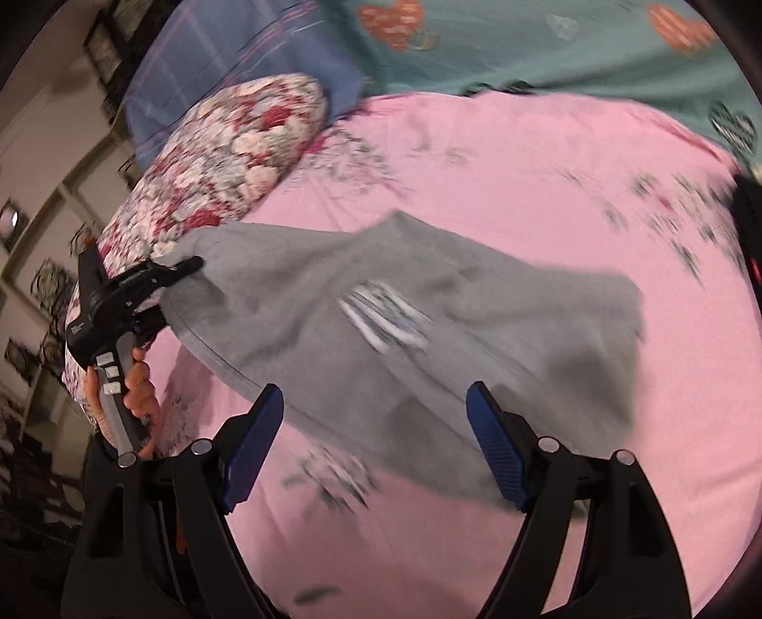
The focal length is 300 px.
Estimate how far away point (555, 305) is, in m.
0.197
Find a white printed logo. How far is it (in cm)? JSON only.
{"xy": [386, 317], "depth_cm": 24.5}
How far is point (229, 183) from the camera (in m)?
0.448
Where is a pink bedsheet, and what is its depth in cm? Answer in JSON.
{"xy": [524, 157], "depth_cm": 32.2}
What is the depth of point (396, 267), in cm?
26.8
